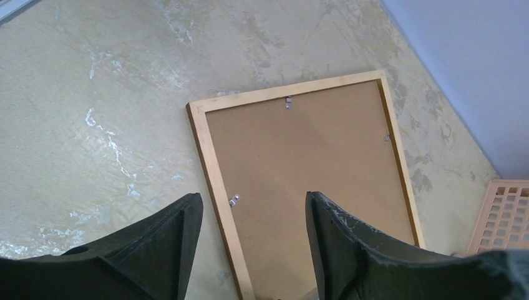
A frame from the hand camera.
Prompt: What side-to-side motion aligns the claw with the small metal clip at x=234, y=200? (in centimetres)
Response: left: 4

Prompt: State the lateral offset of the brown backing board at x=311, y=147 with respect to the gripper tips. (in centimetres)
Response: right: 7

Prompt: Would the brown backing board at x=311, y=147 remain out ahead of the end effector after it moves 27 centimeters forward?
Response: No

